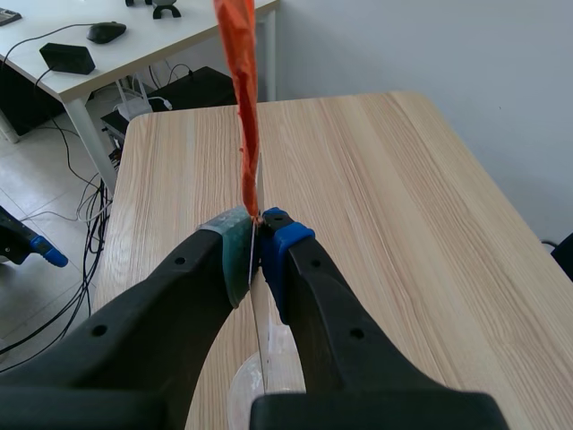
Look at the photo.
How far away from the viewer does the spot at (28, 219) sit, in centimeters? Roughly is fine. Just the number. 156
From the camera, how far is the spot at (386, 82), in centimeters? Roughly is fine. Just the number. 117
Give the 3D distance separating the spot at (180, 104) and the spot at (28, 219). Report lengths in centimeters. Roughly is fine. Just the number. 93
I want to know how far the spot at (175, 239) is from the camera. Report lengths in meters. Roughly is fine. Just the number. 0.49
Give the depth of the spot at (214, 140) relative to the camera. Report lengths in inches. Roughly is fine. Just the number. 25
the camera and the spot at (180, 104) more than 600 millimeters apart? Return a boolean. true
